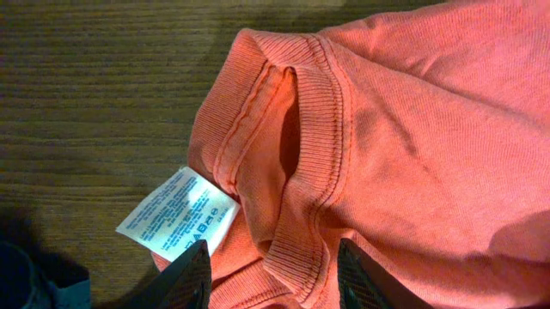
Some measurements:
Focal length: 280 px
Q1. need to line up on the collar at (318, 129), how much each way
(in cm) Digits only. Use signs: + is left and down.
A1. [-1.8, -3.1]

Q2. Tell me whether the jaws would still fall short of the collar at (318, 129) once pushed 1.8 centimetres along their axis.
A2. yes

